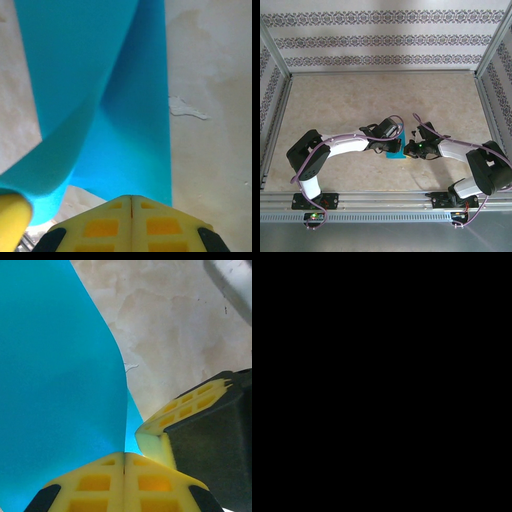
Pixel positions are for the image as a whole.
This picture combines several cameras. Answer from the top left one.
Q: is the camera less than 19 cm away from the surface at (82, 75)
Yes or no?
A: yes
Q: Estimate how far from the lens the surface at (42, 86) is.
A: 13.6 cm
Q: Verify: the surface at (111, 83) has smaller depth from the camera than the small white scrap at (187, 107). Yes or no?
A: no
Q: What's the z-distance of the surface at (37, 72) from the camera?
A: 13.5 cm
